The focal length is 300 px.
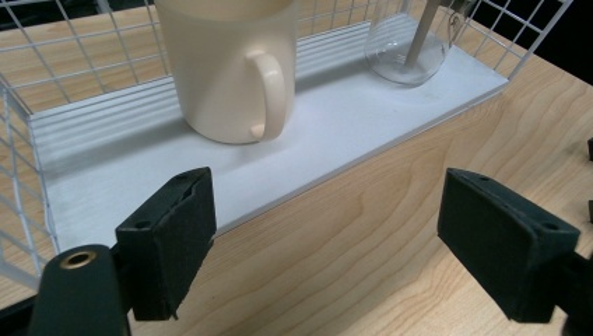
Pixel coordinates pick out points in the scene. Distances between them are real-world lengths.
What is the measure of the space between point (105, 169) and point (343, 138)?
167mm

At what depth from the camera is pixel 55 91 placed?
25.6cm

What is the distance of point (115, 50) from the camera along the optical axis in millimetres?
299

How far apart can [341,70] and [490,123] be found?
14.9 cm

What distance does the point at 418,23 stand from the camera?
23.0cm

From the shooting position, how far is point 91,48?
29.6cm

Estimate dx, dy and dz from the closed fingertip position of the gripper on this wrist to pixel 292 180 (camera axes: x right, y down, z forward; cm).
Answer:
(-1.2, 0.0, 9.4)

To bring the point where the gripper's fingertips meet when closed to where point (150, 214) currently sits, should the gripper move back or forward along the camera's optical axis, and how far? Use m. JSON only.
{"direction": "back", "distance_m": 0.044}

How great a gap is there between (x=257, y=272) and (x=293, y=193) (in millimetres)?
55

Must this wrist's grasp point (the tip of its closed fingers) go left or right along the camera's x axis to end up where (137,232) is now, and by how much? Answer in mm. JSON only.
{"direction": "left", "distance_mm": 43}

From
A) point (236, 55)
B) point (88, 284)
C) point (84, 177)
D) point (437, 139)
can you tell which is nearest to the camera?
point (88, 284)

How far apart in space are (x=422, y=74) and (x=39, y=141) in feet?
0.981

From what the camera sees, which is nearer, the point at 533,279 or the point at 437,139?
the point at 533,279

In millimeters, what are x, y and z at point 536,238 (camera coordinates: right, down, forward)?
(49, 14, 62)

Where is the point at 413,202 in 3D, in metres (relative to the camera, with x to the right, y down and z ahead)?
(0.086, 0.025, 0.223)

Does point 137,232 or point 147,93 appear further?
point 147,93

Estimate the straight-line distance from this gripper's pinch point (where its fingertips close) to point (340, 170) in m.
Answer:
0.111

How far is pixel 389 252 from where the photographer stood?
0.198 meters

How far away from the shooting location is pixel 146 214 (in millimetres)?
70

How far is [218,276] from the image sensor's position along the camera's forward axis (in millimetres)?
179

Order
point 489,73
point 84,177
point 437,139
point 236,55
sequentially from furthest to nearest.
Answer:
point 489,73, point 437,139, point 84,177, point 236,55

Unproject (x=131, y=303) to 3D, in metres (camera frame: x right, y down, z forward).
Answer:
(-0.037, 0.031, 0.068)

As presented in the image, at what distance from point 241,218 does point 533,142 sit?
271 mm

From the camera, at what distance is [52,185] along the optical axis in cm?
18.8

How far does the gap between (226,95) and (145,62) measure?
0.164 meters

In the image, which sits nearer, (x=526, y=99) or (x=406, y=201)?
(x=406, y=201)

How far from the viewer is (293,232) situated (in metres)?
0.201
